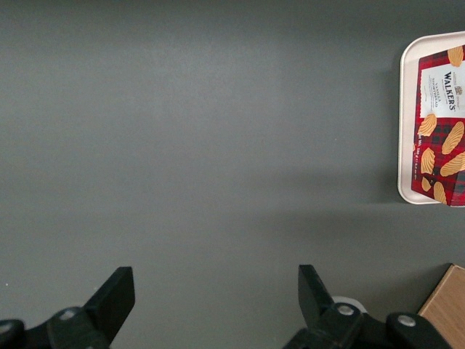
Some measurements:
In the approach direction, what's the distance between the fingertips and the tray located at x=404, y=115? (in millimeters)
313 mm.
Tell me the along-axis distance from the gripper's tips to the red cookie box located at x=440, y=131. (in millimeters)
262 mm.
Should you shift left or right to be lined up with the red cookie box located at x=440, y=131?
Right.
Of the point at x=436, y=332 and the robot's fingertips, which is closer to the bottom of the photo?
The point at x=436, y=332.
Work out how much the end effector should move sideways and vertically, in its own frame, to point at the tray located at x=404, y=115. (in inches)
Right by 11.4 in and up by 4.1 in.
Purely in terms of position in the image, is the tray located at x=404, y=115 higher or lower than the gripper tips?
Higher.
